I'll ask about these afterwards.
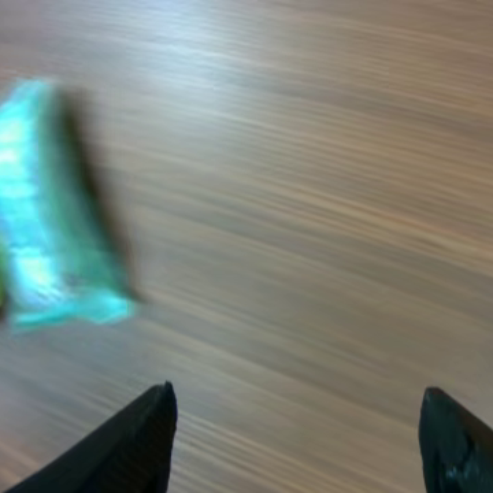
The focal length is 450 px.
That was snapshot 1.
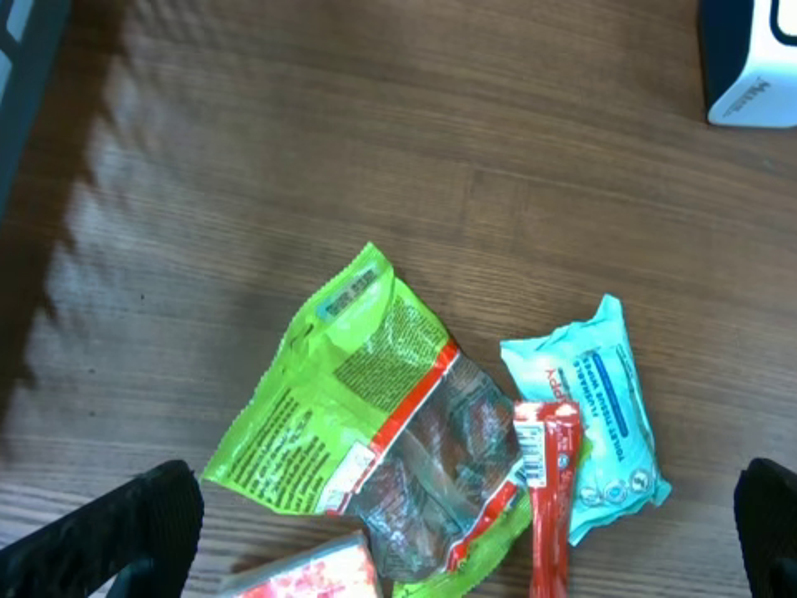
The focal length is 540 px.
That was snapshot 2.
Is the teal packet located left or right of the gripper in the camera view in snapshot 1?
Left.
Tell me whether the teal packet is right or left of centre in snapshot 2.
Right.
